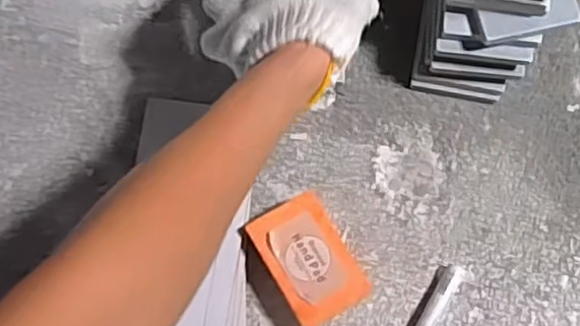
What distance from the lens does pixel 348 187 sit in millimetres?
545

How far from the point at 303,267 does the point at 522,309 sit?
180 mm

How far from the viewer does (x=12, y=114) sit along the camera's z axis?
1.904ft

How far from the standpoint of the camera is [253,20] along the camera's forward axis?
1.409ft

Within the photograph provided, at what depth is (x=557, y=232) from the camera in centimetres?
52.8

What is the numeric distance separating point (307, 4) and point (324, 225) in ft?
0.558

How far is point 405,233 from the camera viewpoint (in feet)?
1.754

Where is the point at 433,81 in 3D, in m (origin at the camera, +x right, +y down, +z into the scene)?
(0.123, -0.069, 0.561)

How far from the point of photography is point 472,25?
498mm

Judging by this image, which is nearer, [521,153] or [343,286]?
[343,286]

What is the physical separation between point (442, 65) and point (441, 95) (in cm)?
4.1

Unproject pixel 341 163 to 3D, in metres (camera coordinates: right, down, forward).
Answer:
(0.044, 0.000, 0.550)

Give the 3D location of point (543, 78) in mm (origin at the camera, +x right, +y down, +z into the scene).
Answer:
(221, -74, 563)

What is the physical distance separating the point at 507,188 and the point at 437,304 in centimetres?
11.8

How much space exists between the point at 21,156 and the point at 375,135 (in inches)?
11.53

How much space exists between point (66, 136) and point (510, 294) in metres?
0.386

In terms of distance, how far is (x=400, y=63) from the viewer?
56.5 centimetres

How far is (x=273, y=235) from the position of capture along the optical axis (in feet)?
1.652

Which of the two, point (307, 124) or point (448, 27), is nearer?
point (448, 27)

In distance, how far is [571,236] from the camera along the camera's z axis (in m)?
0.526
